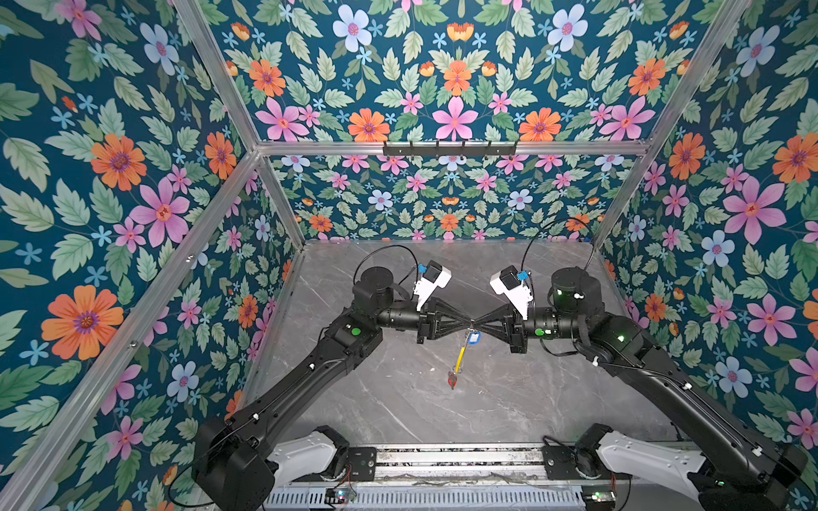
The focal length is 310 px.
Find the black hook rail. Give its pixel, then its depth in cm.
(488, 150), 93.3 cm
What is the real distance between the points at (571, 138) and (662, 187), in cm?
30.8
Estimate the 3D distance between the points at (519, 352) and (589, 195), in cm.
80.1
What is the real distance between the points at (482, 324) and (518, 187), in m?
0.66
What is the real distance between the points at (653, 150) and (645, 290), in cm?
43.5
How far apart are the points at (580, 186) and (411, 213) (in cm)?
60.6
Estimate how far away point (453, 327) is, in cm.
60.4
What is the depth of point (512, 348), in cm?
55.5
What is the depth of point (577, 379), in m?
0.89
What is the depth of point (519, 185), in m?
1.08
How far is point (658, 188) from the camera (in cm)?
94.5
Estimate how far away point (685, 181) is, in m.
0.84
